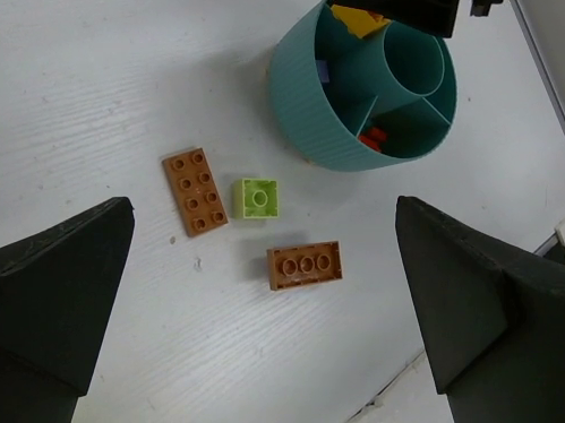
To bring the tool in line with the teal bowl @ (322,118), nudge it right.
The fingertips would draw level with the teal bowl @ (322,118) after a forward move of 0.144 meters.
